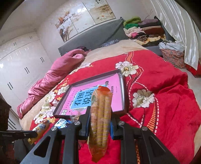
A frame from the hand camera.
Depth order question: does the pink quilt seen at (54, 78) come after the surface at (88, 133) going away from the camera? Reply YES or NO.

YES

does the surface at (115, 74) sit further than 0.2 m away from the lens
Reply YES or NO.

YES

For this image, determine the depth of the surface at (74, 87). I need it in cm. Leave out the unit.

45.1

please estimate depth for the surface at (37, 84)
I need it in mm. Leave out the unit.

701

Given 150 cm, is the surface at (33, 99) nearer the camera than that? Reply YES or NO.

YES

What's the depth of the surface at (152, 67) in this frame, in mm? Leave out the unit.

268

